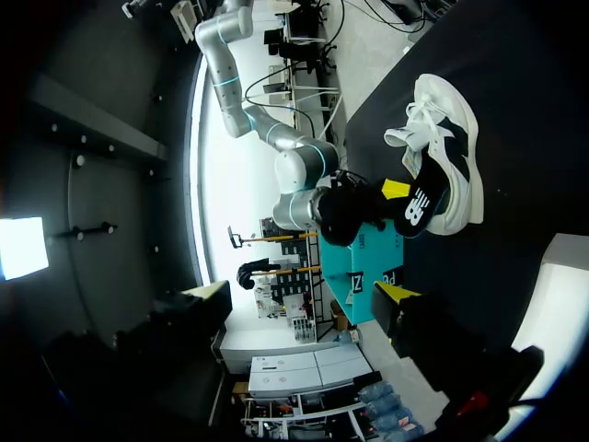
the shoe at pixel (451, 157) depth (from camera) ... 0.21 meters
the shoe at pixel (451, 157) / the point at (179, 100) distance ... 4.04 meters
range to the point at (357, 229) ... 0.34 meters
